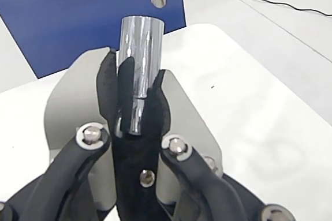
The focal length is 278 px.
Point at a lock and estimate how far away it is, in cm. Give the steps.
Position in the image: (142, 56)
Endpoints: (131, 133), (143, 15)
Apparent size = sqrt((143 - 131)^2 + (133 - 15)^2) = 119 px
Physical size: about 5.2 cm
Depth = focal length * physical size / apparent size = 278 * 5.2 / 119 = 12.1 cm
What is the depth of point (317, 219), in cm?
28.9
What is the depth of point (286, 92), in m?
0.431
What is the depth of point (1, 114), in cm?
55.0
